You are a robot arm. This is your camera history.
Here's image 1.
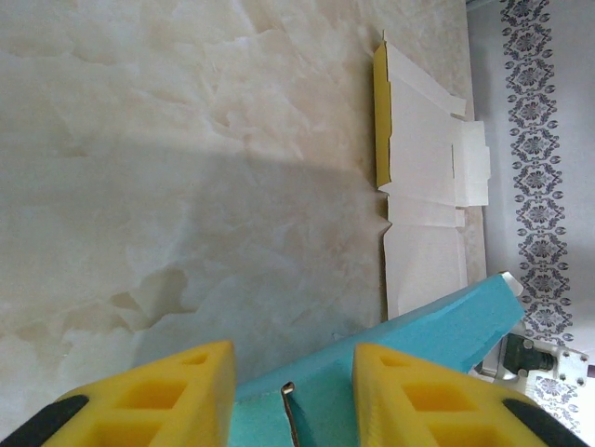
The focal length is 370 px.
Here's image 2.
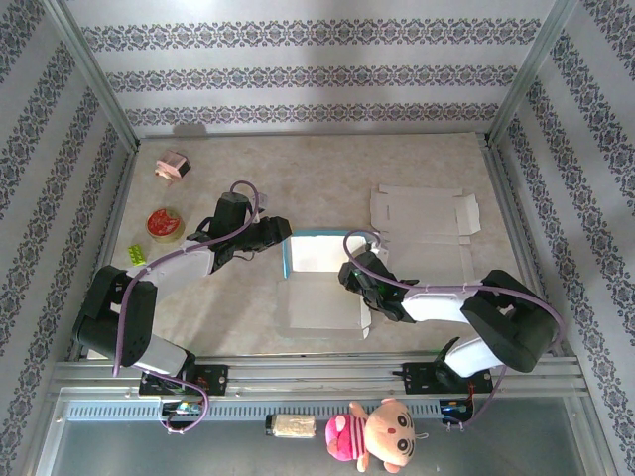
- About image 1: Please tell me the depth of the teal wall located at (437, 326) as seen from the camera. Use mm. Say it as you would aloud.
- one hundred forty-six millimetres
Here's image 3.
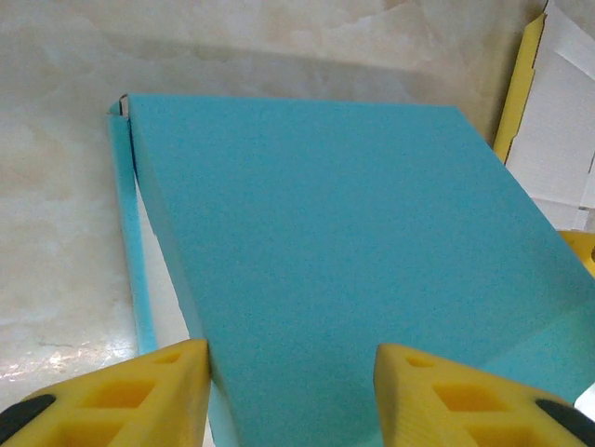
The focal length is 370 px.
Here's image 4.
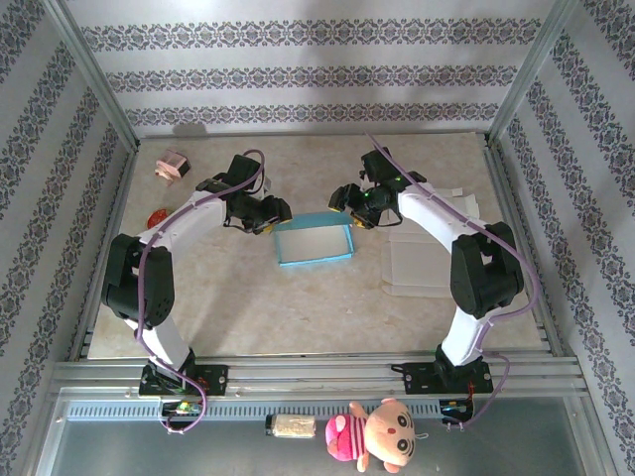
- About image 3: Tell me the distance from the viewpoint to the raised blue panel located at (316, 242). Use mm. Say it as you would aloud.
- one hundred twenty-two millimetres
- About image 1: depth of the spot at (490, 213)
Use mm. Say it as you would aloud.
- six hundred seventy-four millimetres
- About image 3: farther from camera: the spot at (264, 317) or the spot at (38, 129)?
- the spot at (38, 129)
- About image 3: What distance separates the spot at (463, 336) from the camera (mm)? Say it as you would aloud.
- one hundred nineteen millimetres
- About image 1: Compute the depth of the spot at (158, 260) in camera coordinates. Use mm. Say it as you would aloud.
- one hundred eighty-five millimetres
